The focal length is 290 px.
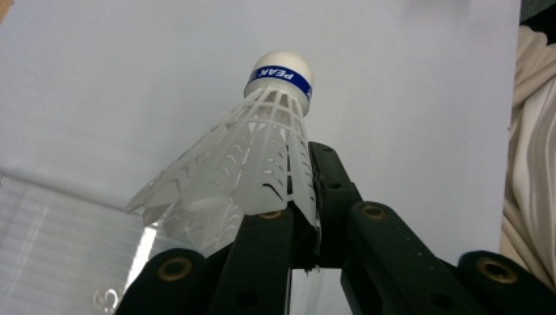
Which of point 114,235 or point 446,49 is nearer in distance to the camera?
point 114,235

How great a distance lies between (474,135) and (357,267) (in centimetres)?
26.1

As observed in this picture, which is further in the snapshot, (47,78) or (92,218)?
(47,78)

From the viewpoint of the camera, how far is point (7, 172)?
9.50 inches

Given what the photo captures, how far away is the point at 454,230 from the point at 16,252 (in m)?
0.367

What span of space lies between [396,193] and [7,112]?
354 mm

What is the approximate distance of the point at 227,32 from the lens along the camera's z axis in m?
0.280

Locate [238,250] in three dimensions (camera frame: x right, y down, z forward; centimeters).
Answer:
(-0.9, 2.0, 6.2)

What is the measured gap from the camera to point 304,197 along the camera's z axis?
8.4cm

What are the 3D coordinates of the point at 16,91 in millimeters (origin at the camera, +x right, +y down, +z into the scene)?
(-237, -60, 256)

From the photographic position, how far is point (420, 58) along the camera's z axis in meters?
0.282

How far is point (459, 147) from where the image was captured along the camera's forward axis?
0.264 meters

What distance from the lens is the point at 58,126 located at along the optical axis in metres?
0.252

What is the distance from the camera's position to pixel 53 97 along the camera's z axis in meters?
0.257

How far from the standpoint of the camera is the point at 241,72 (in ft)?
0.889

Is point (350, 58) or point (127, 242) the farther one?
point (350, 58)

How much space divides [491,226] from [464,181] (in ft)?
0.144

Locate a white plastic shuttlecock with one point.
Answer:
(253, 163)
